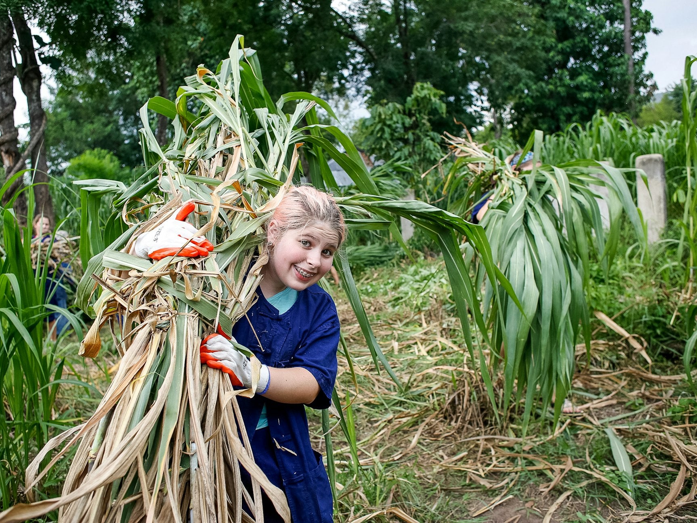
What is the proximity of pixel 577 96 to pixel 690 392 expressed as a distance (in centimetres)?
1568

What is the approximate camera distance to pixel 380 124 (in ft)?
23.5

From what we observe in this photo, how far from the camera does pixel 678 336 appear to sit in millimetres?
3223

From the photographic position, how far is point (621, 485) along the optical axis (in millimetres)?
2082

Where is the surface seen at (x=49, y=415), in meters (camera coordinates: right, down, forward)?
(-0.94, 0.48, 1.74)

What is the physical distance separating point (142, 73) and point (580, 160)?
338 inches

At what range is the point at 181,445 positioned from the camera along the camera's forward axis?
955mm

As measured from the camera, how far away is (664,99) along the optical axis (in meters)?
10.4

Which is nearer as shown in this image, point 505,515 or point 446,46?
point 505,515

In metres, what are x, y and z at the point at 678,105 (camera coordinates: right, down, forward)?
(2.36, -1.12, 4.02)

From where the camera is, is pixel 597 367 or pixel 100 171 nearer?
pixel 597 367

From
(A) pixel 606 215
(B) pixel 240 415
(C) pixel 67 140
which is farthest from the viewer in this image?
(C) pixel 67 140

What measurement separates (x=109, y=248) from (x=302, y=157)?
1.06m

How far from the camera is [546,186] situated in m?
2.34

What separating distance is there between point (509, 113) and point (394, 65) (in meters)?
5.36

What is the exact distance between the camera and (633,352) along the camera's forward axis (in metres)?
3.18

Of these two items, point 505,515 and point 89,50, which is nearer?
point 505,515

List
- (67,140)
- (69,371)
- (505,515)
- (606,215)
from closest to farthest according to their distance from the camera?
(505,515), (69,371), (606,215), (67,140)

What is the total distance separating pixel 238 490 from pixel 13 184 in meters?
3.11

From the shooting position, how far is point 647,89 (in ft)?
48.3

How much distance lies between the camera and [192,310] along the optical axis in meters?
1.05

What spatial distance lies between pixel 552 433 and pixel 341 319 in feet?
7.01

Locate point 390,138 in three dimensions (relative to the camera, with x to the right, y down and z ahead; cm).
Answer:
(54, -158, 718)
